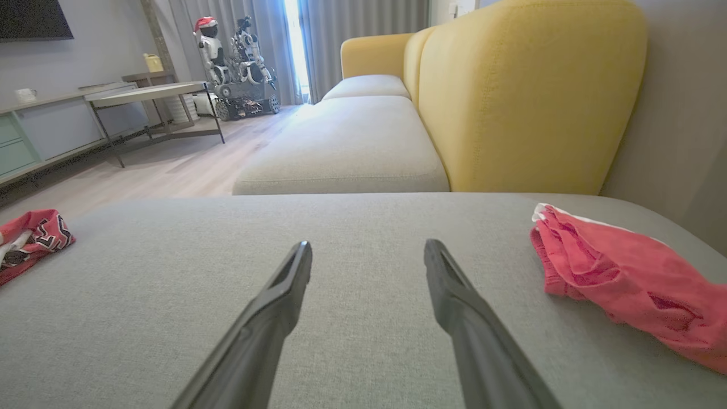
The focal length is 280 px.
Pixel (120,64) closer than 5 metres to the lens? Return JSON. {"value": true}
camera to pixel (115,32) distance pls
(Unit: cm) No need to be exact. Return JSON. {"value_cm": 244}
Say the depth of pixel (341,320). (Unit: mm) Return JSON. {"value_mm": 266}
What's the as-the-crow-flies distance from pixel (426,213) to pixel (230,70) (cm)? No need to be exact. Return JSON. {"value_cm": 376}
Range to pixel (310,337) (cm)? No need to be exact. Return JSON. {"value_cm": 25}
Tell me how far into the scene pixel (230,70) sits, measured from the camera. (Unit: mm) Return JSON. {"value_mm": 3249}
